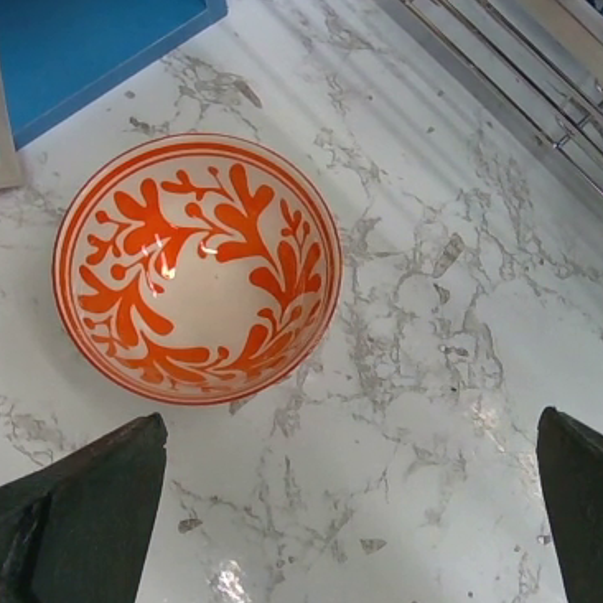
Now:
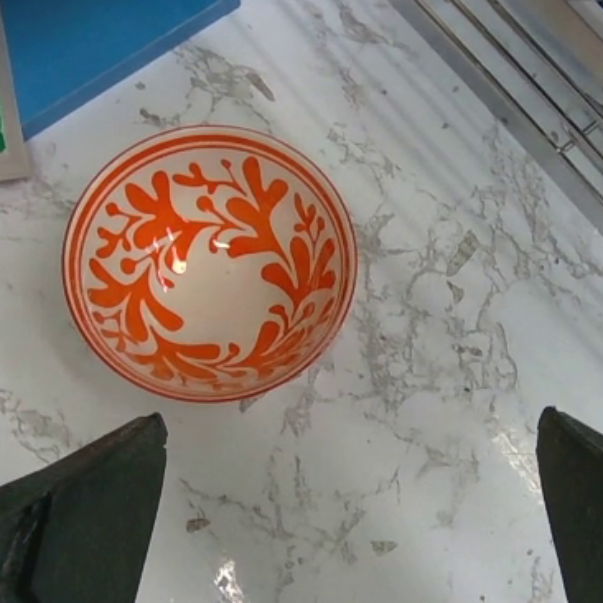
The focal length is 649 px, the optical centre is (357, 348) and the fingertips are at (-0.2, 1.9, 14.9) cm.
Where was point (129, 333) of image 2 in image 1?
[119, 338]
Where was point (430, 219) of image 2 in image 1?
[416, 222]
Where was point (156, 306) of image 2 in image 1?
[146, 311]
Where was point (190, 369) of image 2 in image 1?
[179, 373]
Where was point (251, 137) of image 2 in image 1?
[237, 145]
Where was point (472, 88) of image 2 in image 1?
[465, 87]
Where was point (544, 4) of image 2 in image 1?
[535, 3]
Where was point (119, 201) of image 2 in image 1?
[108, 209]
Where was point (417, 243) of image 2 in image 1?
[404, 245]
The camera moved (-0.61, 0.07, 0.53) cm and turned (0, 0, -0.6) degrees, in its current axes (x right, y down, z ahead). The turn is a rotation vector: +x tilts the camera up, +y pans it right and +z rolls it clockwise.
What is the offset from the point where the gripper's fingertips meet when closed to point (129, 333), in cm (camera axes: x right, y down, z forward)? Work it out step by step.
Match in image 1: (119, 338)
Lens distortion: small
Corrected for the turn = (119, 338) rotated by (0, 0, 0.6) degrees = (119, 336)
Disparity in x = 119 − 129 = -10 px
Pixels from centre = 119 − 357 = -238 px
Depth = (focal length × move right − pixels from centre × move ahead) / disparity = (649 × (-0.61) − (-238) × 0.53) / (-10) = (-395.89 − (-126.14)) / (-10) = -269.75 / (-10) = 27.0 cm
Right of the camera = (x − centre x) × depth / focal length = (129 − 357) × 27.0 / 649 = -9.5 cm
Down from the camera = (y − centre y) × depth / focal length = (333 − 348) × 27.0 / 649 = -0.6 cm
Offset = (right, down, depth) − fingertips = (-9.5, -0.6, 27.0) − (-0.2, 1.9, 14.9) = (-9.3, -2.5, 12.1) cm
Would the fingertips close on that exact spot? no
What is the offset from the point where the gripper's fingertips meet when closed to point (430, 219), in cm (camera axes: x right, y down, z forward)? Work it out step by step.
Match in image 1: (416, 222)
Lens distortion: small
Corrected for the turn = (416, 222) rotated by (0, 0, 0.6) degrees = (417, 223)
Disparity in x = 417 − 430 = -13 px
Pixels from centre = 417 − 357 = 60 px
Depth = (focal length × move right − pixels from centre × move ahead) / disparity = (649 × (-0.61) − 60 × 0.53) / (-13) = (-395.89 − 31.8) / (-13) = -427.69 / (-13) = 32.9 cm
Right of the camera = (x − centre x) × depth / focal length = (430 − 357) × 32.9 / 649 = 3.7 cm
Down from the camera = (y − centre y) × depth / focal length = (219 − 348) × 32.9 / 649 = -6.5 cm
Offset = (right, down, depth) − fingertips = (3.7, -6.5, 32.9) − (-0.2, 1.9, 14.9) = (3.9, -8.4, 18.0) cm
Would the fingertips close on that exact spot? no
